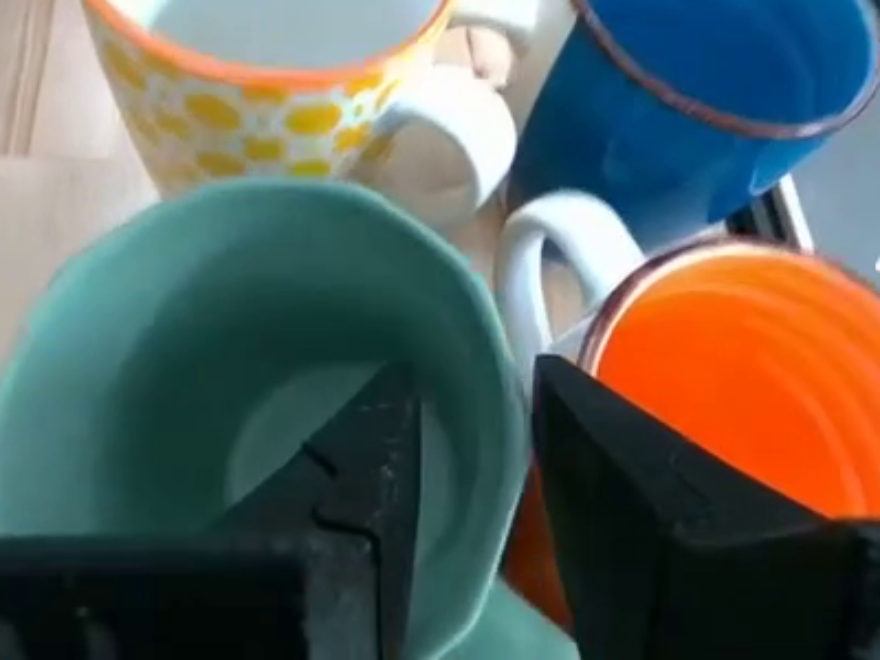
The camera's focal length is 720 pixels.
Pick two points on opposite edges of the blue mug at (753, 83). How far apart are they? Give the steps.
Physical span ≈ 7.3 cm
Edge pixels: (566, 41), (860, 107)
Span in pixels = √((860 − 566)² + (107 − 41)²) = 301 px
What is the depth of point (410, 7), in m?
0.162
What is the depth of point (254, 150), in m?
0.155
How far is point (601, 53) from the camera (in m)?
0.165
